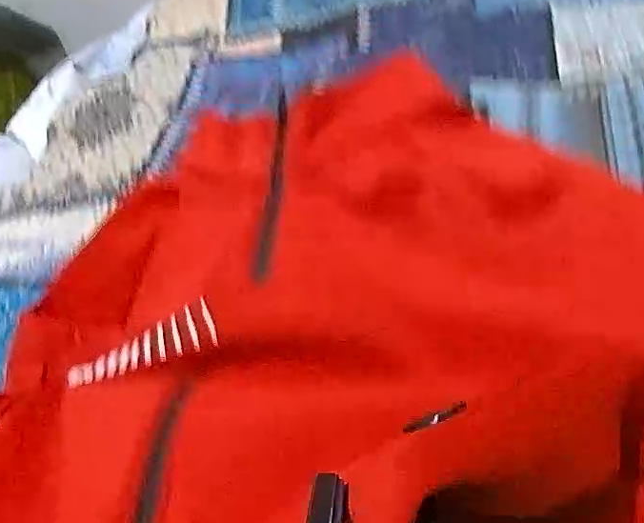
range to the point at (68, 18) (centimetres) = 158.9
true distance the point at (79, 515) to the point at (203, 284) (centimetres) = 18.0
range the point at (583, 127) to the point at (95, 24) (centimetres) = 164.3
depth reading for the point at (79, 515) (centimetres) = 24.6
